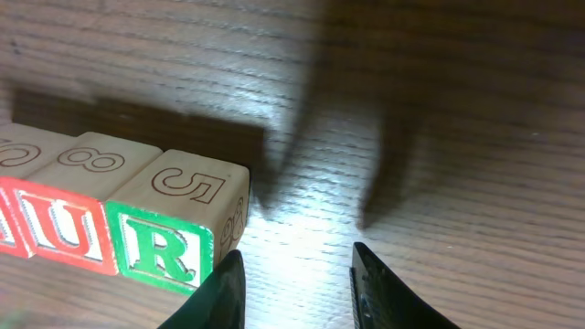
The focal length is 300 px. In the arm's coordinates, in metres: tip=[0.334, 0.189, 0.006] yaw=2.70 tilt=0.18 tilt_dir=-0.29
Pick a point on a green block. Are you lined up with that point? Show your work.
Green block: at (163, 245)
Spot straight below the gripper: (297, 237)
Gap right in the image: about -0.031 m
Gap up in the image: about 0.019 m (measured parallel to the ground, though from here the point appears below the landing spot)
Image right, in the arm's axes = (cos(yaw), sin(yaw)) = (cos(2.70), sin(2.70)) = (-0.904, 0.427)
Image up, in the arm's axes = (-sin(yaw), cos(yaw)) = (-0.427, -0.904)
Move = gap right * image right + gap up * image up = -0.031 * (-0.904, 0.427) + 0.019 * (-0.427, -0.904) = (0.020, -0.030) m
New position = tip + move = (0.334, 0.189) + (0.020, -0.030) = (0.354, 0.159) m
Length of the move = sqrt(0.020^2 + (-0.030)^2) = 0.036 m
Lined up (within 0.02 m)? 0.036 >= 0.02, so no
